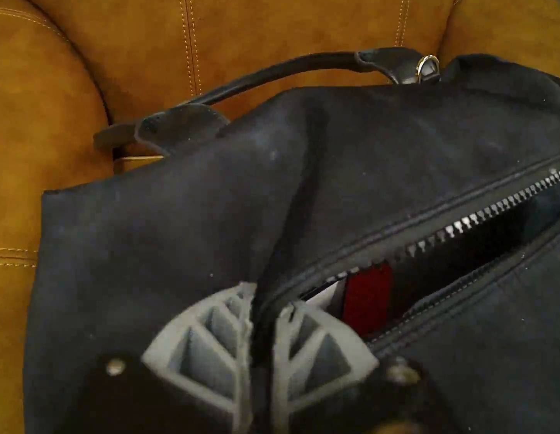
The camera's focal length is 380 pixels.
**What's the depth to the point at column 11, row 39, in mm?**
326 millimeters

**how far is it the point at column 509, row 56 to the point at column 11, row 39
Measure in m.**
0.613 meters

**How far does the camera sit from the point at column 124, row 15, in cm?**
36.4 centimeters

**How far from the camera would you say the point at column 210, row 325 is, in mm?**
101 millimeters

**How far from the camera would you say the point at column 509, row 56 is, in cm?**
48.5 centimeters

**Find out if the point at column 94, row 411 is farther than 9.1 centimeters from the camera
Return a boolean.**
False

